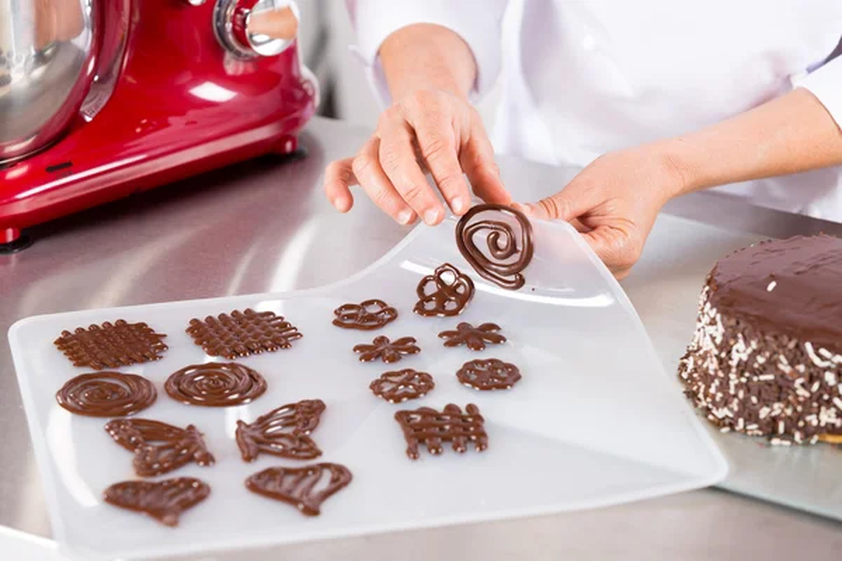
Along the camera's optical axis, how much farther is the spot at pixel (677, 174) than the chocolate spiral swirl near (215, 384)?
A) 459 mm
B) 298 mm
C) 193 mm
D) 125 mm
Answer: C
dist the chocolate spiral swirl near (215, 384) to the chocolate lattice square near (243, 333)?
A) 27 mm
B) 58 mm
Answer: B
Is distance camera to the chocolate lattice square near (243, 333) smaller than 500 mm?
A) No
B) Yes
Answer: A
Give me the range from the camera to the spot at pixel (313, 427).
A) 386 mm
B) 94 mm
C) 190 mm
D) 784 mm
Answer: D
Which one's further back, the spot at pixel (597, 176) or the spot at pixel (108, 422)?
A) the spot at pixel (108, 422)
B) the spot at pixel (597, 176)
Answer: B
